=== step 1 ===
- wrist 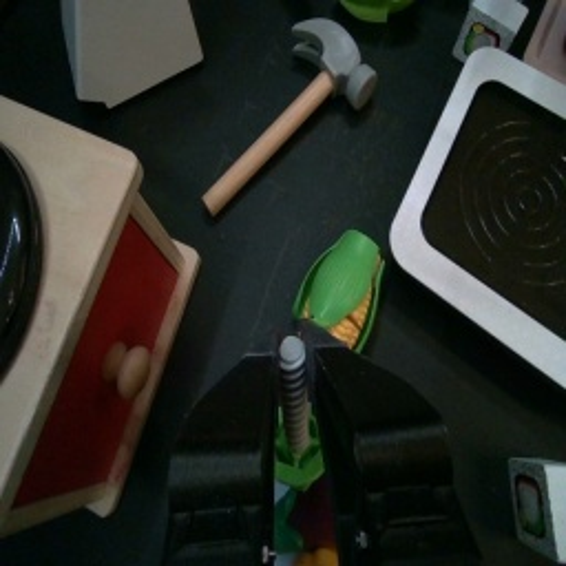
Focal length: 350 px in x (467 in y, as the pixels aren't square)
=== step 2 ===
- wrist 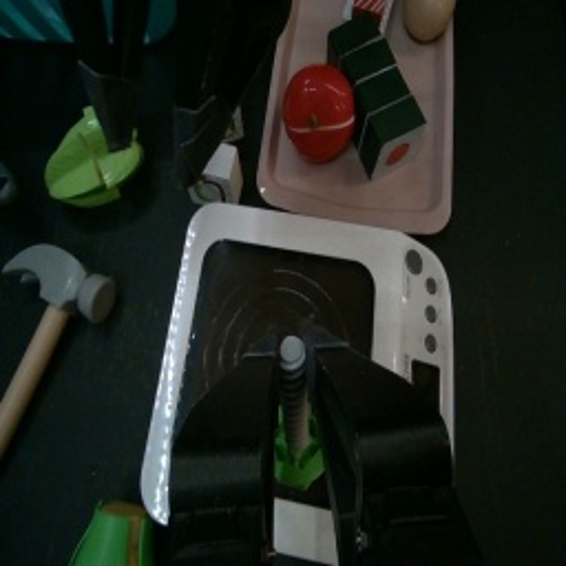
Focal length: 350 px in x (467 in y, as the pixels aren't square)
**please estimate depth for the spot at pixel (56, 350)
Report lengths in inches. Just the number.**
9.2

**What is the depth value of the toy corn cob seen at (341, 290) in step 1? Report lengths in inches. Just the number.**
8.5

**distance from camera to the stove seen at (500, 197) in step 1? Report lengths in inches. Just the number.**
8.9

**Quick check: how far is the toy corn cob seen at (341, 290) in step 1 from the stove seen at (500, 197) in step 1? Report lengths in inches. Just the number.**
4.6

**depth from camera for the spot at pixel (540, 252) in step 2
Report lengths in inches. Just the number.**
9.5

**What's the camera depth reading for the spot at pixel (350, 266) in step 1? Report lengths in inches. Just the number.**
8.5

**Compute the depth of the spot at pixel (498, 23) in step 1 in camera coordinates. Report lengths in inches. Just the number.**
9.7

